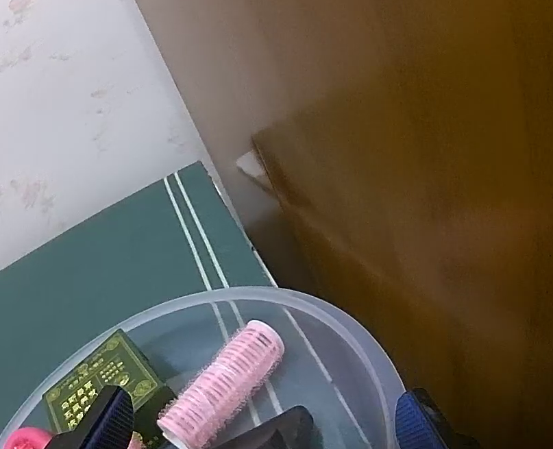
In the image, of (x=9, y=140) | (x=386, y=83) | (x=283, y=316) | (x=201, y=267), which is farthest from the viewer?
(x=9, y=140)

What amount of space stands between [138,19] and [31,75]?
0.187m

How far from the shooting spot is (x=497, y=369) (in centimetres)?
11.3

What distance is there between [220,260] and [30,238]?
50.1 cm

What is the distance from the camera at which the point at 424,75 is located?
0.085m

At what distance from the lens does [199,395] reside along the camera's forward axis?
174 millimetres

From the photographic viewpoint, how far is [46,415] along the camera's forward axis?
18.9cm

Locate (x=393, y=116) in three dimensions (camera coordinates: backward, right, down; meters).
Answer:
(-0.109, 0.031, -0.029)

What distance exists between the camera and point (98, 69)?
59.2cm

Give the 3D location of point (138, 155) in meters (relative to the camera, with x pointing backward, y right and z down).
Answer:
(-0.663, -0.223, -0.117)

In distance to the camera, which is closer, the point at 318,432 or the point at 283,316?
the point at 318,432

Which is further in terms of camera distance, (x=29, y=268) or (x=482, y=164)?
(x=29, y=268)

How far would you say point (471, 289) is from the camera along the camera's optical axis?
11.1 centimetres

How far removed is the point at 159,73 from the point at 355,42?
591mm

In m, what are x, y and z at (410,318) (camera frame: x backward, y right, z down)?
(-0.170, 0.057, 0.039)

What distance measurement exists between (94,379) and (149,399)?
4.2cm

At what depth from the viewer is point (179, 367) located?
0.777 feet

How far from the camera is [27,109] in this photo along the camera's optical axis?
0.573 meters

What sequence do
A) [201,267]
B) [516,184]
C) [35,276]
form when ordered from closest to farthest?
[516,184], [201,267], [35,276]

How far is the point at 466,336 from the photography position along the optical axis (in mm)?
127

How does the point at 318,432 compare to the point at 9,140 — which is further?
the point at 9,140

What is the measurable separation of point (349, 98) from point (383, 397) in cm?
10.3

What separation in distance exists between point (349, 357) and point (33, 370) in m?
0.267
